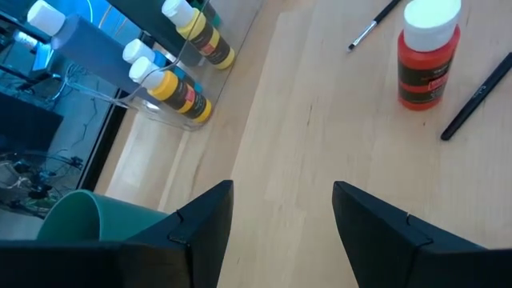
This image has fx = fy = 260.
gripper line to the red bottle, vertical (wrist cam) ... 5.4 cm up.
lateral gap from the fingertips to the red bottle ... 9.6 cm right.
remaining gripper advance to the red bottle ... 7.3 cm.
